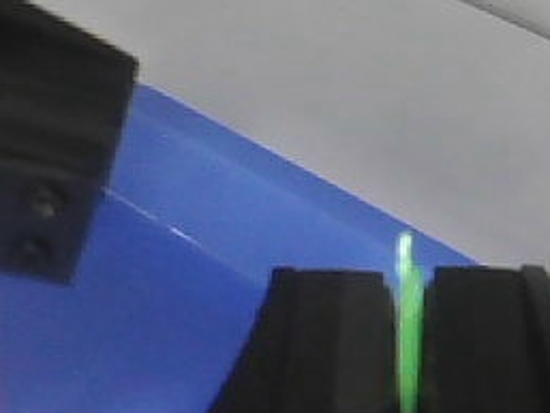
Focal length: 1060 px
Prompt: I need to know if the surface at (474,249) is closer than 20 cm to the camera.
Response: no

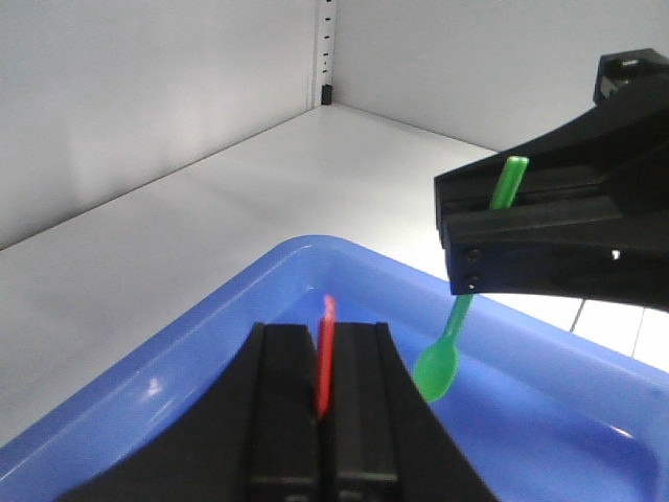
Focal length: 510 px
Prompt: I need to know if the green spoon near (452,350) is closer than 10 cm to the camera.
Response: no

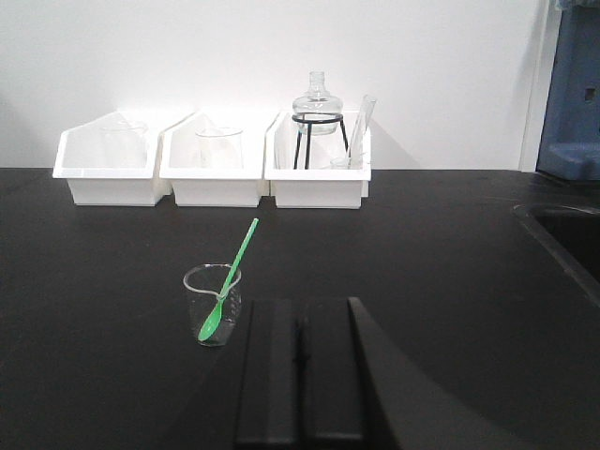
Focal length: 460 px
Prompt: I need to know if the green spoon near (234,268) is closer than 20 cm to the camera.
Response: no

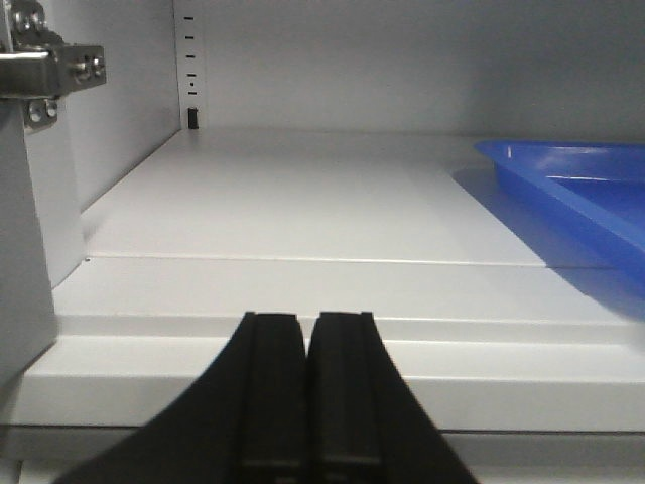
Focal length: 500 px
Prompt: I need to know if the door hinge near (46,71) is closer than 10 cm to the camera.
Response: no

